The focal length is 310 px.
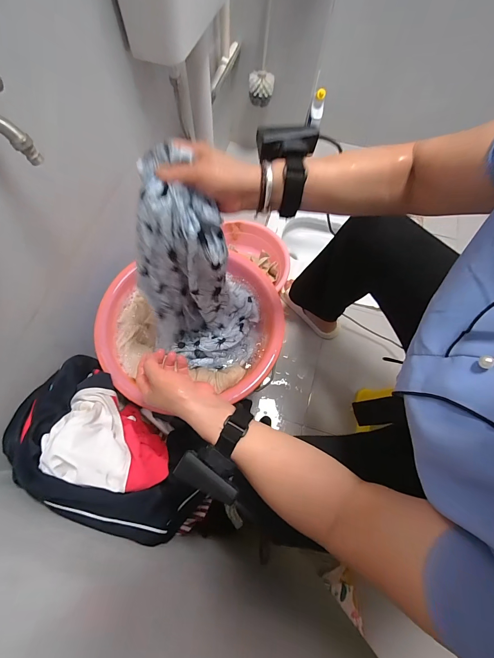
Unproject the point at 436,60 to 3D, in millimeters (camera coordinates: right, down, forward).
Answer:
(671, -954, 1087)

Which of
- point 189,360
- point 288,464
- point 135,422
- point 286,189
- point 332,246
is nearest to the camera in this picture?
point 288,464

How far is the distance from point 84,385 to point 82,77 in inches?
19.43

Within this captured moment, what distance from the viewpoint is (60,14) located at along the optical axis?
1.378ft

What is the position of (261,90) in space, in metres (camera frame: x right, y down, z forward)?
(0.044, -0.751, 0.963)

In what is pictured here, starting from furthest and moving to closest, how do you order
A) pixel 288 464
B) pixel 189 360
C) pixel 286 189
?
pixel 189 360
pixel 286 189
pixel 288 464

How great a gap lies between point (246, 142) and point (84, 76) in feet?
2.983

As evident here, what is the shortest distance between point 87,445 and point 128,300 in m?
0.293

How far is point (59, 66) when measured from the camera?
18.07 inches

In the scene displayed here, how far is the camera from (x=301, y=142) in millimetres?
356

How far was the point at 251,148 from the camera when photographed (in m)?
1.285

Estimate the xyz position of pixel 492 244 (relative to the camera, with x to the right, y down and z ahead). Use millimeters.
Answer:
(186, -64, 232)

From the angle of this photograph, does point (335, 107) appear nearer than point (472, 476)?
No

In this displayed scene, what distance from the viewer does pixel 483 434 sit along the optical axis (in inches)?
8.13

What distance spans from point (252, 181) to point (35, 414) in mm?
500

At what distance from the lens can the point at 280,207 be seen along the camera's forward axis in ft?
1.231

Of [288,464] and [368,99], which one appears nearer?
[288,464]

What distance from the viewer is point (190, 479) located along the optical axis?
317 mm

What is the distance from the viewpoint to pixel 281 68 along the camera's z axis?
108.6cm

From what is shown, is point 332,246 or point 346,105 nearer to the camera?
point 332,246

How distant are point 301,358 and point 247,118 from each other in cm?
97.4

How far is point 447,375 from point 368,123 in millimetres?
1399

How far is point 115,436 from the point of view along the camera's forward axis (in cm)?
46.1
